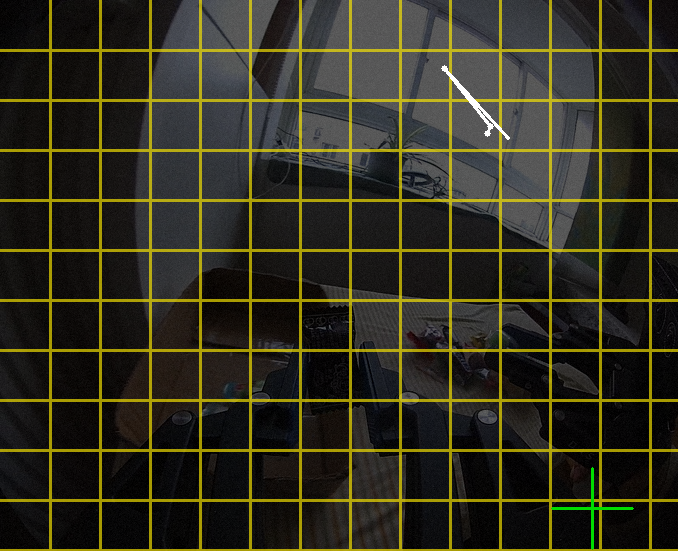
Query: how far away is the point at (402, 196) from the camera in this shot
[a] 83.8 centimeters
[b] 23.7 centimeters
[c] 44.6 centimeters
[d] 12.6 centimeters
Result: a
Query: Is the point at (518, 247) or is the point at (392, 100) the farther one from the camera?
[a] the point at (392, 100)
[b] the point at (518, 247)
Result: a
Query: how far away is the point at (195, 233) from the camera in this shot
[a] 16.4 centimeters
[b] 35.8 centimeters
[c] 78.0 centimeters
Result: b
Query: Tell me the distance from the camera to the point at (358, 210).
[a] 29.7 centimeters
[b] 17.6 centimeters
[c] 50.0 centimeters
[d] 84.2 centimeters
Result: d
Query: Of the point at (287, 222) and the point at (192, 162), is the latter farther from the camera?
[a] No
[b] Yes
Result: a
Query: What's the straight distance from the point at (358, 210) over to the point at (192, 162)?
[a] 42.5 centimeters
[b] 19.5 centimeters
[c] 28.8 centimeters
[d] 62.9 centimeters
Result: d
